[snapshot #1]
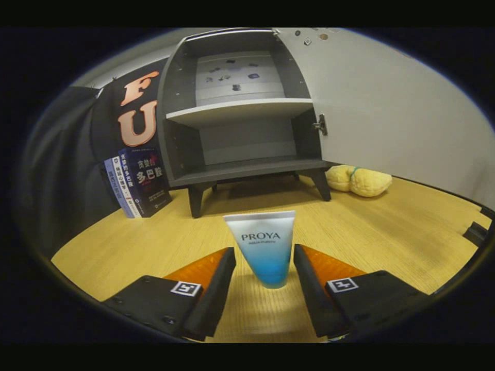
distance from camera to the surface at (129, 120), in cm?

74.4 centimetres

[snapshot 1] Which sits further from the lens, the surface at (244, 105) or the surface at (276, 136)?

The surface at (276, 136)

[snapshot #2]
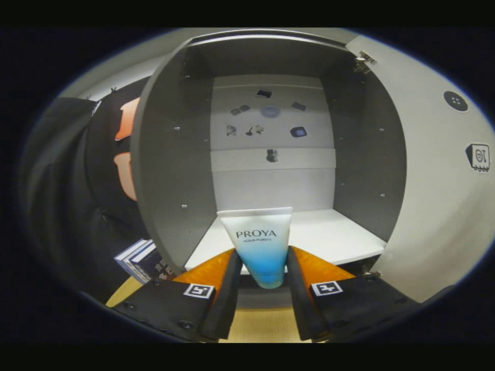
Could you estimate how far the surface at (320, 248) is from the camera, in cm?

27.3 centimetres

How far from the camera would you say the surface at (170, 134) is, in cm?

24.5 centimetres

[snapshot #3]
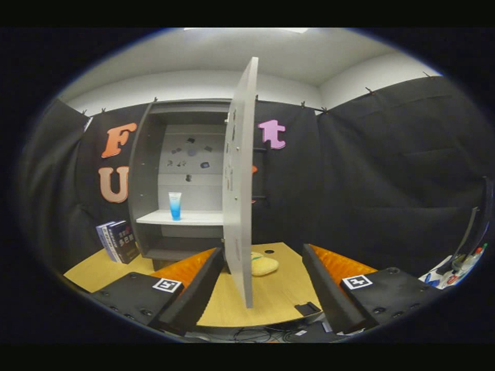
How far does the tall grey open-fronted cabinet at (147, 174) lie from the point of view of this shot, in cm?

70.1 centimetres

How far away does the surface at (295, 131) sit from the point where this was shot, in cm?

118.7 centimetres

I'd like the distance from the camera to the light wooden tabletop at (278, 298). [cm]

46.1 centimetres

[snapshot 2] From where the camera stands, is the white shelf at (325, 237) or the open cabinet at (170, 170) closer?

The open cabinet

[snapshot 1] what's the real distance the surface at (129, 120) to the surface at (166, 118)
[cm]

66.5 centimetres

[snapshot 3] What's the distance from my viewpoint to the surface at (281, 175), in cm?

116.3 centimetres

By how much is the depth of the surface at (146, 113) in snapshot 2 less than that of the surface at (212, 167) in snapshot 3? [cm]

75.1 centimetres

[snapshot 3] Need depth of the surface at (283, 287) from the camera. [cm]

53.0 centimetres

